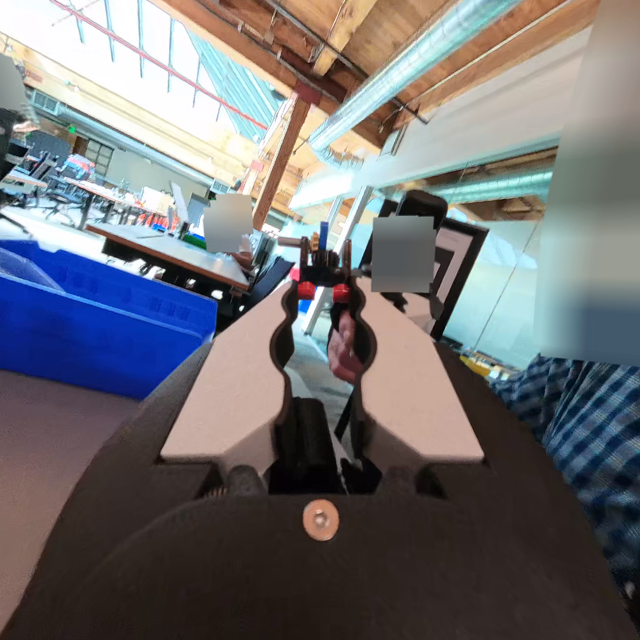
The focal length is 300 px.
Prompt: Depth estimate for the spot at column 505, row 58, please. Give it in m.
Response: ~2.508 m

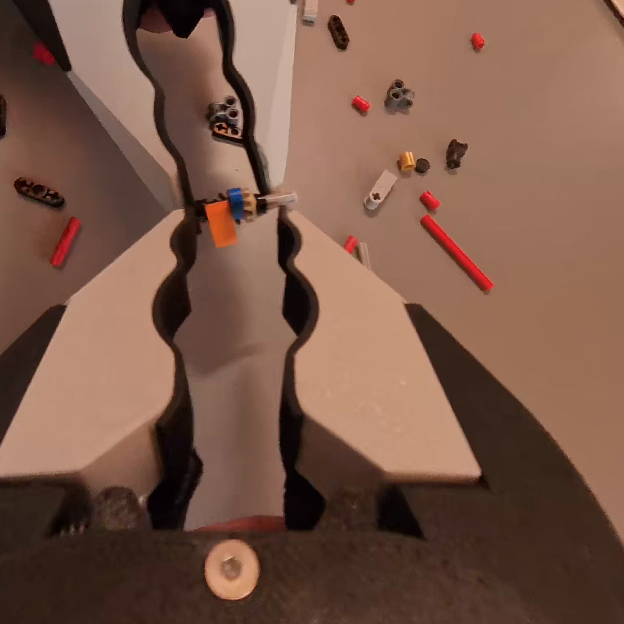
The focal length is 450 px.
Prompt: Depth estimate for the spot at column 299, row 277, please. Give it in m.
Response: ~0.103 m

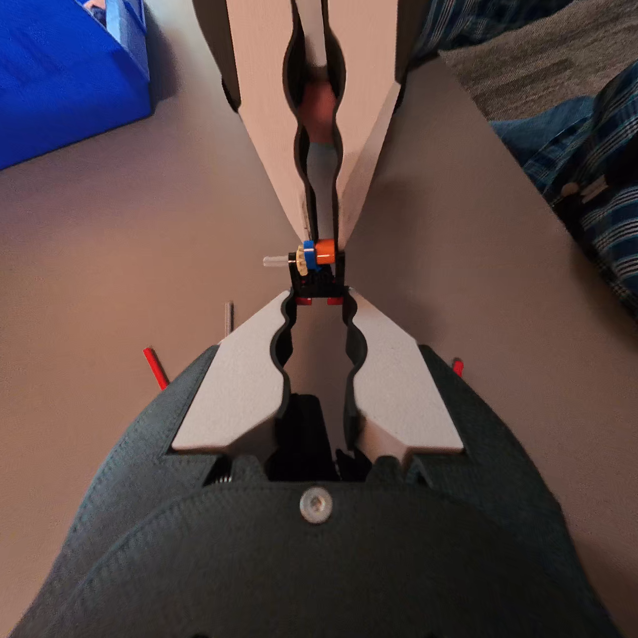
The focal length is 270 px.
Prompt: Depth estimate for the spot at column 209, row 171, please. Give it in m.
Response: ~0.223 m

